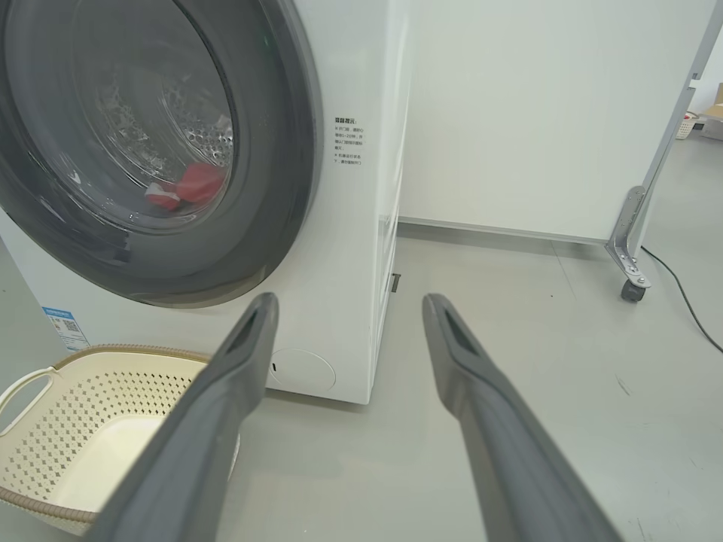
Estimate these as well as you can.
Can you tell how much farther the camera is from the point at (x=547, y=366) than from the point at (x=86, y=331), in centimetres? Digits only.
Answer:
13.2
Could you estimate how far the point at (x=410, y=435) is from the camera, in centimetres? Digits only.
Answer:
57.3
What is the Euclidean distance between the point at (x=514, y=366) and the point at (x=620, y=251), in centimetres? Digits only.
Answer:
50.9
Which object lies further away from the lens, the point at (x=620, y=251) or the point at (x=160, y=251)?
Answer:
point at (x=620, y=251)
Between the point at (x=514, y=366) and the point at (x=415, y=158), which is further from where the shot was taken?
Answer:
point at (x=415, y=158)
